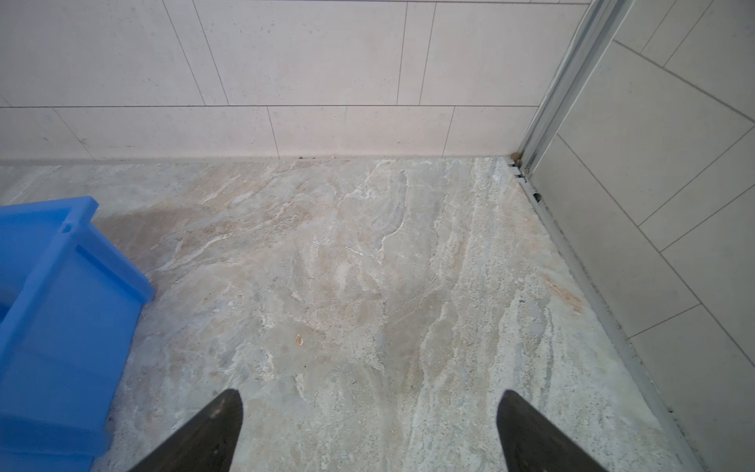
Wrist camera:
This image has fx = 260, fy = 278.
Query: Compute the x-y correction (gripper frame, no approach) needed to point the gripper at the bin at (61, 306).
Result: left: 24.1 cm, then down: 4.4 cm
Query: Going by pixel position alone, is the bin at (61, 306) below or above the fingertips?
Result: above
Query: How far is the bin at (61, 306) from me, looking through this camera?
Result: 20.6 cm
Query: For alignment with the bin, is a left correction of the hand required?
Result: yes
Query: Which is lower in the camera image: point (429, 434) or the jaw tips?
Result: point (429, 434)
